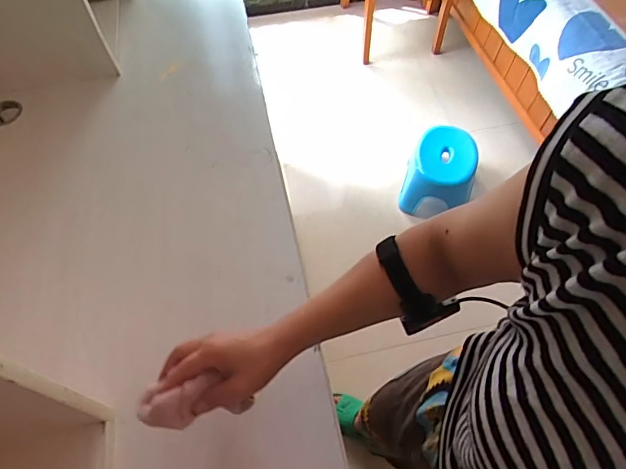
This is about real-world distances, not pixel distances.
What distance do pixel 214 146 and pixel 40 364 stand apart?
44.7cm

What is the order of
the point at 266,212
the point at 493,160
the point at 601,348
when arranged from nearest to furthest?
the point at 601,348 → the point at 266,212 → the point at 493,160

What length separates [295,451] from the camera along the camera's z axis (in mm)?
584

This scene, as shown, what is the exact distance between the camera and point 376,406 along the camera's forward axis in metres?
0.818

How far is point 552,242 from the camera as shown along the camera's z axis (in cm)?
27.4

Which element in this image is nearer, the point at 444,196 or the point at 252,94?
the point at 252,94

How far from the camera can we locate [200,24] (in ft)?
3.712

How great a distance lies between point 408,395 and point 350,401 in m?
0.706

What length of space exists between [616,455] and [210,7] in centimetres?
116.0

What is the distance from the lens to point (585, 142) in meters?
0.245

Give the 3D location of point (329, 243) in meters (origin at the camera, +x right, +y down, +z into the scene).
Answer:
(0.058, 0.033, 1.585)

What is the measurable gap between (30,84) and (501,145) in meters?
1.648

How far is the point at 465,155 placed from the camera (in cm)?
162.0

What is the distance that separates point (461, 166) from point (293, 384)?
122.2 cm

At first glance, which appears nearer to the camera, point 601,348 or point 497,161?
point 601,348

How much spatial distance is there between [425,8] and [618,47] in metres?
1.144

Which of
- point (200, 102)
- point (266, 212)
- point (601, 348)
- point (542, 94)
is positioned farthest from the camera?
point (542, 94)

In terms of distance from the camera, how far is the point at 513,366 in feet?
1.010

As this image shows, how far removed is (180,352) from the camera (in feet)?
1.668

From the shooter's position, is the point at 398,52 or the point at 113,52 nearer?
the point at 113,52

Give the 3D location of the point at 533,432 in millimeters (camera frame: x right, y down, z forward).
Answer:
(139, 125, 287)

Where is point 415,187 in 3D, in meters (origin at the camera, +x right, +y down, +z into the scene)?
(0.367, -0.168, 1.633)

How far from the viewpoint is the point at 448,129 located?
163.0 cm
